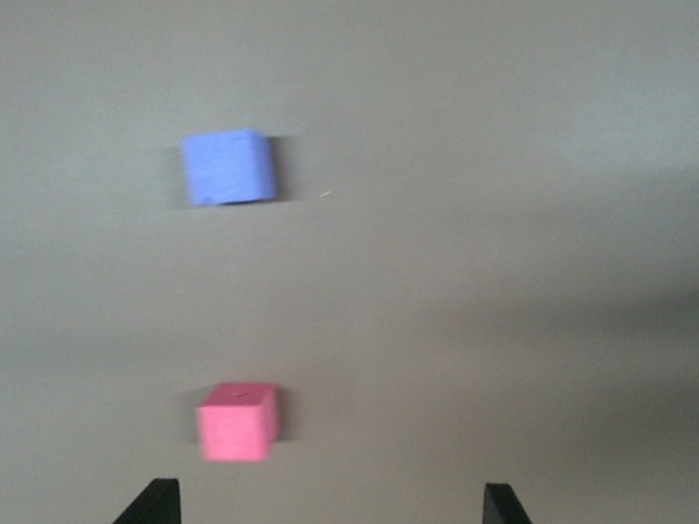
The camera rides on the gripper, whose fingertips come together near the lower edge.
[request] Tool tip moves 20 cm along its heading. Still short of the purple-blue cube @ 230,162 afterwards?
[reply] yes
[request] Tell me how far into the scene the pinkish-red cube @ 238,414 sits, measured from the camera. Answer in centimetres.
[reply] 50.2
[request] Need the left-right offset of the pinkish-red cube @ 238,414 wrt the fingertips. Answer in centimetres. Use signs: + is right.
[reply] -11.4
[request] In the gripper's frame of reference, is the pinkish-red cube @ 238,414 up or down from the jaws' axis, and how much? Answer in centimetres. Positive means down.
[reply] 6.2
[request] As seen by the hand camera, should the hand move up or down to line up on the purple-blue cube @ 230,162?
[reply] up
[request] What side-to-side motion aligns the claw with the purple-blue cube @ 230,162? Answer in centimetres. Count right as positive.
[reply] -10.6
